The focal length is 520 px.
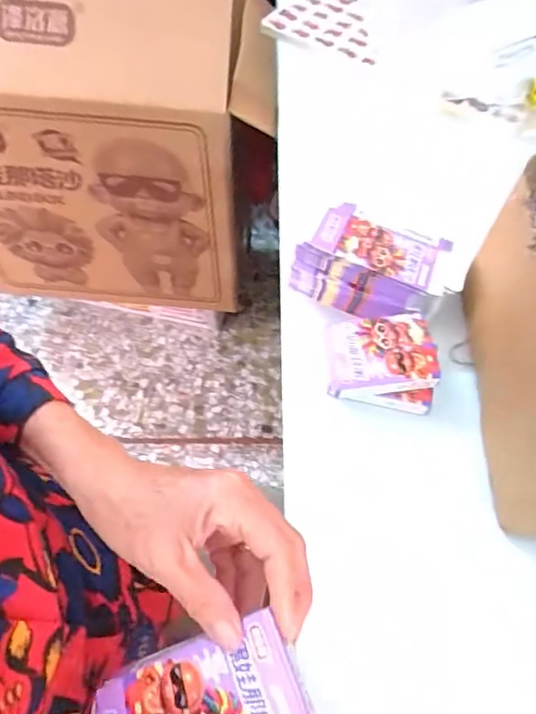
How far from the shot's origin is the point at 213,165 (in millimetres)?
780

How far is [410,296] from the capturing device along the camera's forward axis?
1.535 feet

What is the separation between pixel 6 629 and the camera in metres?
0.255

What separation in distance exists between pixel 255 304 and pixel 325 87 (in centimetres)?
58.3

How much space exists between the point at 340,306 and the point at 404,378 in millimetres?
112

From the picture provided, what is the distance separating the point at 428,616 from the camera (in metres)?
0.424

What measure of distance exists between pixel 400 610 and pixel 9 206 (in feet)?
2.849

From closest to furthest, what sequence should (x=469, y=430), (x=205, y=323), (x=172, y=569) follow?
(x=172, y=569), (x=469, y=430), (x=205, y=323)

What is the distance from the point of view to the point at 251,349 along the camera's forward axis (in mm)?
1235

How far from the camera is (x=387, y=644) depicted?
424 mm

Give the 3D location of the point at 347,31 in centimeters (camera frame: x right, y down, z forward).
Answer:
(11.2, -45.9, 73.5)

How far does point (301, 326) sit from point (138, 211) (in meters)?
0.486

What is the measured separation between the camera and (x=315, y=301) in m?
0.525

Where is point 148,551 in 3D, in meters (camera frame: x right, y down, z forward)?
(-0.059, 0.097, 0.257)

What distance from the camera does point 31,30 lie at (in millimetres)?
681

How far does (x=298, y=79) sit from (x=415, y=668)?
2.518 ft

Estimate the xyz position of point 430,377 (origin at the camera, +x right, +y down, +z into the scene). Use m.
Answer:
(0.137, 0.018, 0.434)

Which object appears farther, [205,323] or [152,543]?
[205,323]

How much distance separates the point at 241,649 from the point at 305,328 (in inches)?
12.63

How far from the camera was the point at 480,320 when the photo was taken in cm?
46.6

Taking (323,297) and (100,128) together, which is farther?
(100,128)

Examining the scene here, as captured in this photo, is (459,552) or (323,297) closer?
(459,552)

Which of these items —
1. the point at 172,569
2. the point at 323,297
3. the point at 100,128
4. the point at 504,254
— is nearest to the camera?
the point at 172,569
